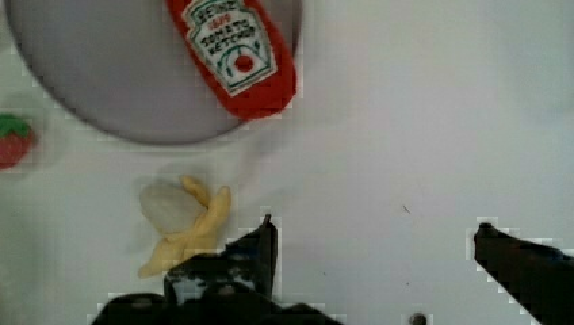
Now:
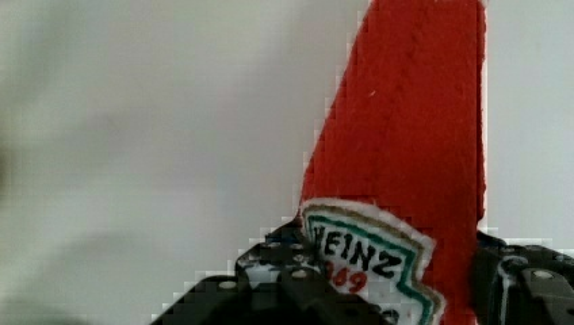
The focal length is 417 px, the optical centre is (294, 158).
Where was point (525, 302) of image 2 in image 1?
on the gripper
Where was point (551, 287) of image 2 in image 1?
on the gripper
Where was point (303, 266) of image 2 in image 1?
on the gripper
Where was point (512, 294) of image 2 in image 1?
on the gripper
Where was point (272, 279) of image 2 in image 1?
on the gripper
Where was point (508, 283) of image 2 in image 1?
on the gripper
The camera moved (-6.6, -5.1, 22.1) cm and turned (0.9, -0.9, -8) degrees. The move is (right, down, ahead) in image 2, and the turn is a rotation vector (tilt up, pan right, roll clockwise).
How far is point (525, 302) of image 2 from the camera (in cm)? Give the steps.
In image 1: it moves with the camera, so can't triangulate
Depth ≈ 10.5 cm
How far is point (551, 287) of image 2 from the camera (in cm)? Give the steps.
In image 1: it moves with the camera, so can't triangulate
Depth ≈ 10.5 cm
